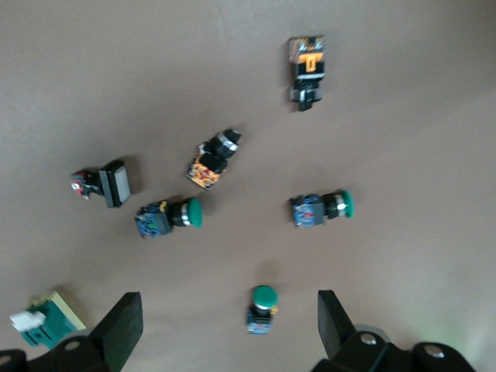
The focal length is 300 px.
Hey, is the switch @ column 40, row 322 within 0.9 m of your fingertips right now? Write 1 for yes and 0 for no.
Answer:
1
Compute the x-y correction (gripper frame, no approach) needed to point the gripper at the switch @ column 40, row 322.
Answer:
0.272 m left / 0.151 m down
